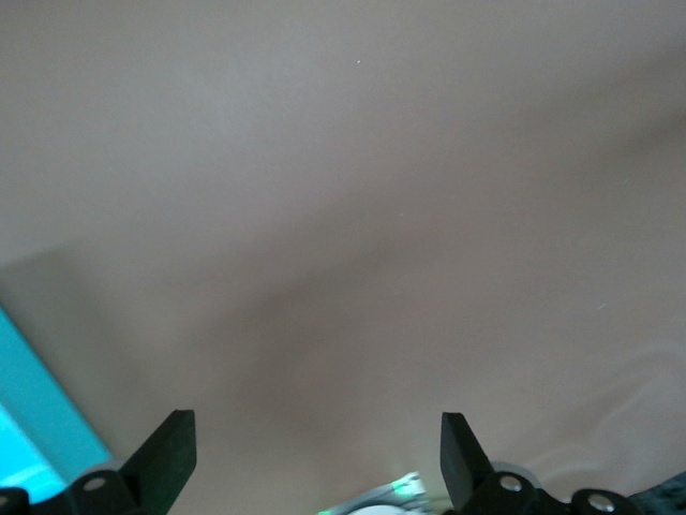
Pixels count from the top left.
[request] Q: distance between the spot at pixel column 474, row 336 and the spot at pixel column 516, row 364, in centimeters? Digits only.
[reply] 9.4
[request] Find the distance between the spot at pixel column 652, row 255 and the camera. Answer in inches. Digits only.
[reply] 25.4
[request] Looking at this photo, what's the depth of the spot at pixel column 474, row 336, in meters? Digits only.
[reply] 0.629
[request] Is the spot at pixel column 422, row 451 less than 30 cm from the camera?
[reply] no
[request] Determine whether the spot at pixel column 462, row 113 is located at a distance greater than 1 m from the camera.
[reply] no
